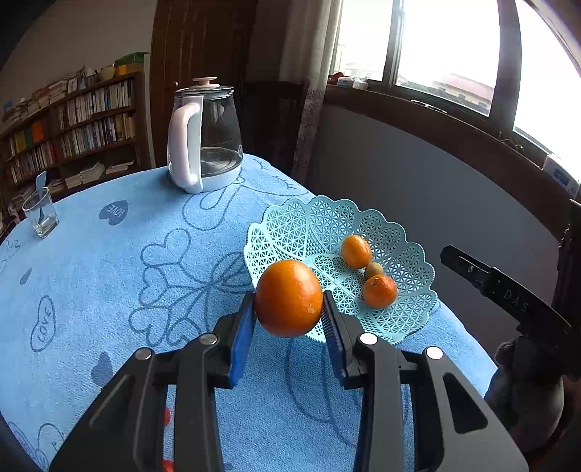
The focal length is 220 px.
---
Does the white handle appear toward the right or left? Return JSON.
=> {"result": "left"}
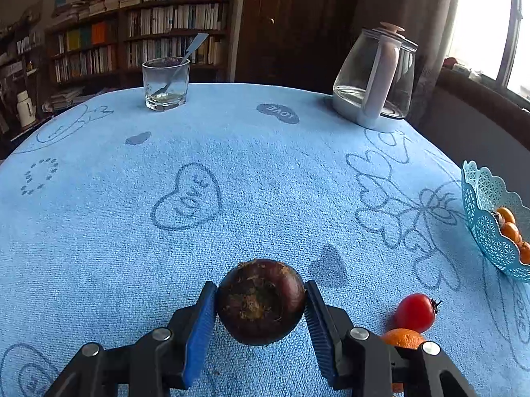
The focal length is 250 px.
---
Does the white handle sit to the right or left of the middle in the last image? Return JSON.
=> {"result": "right"}
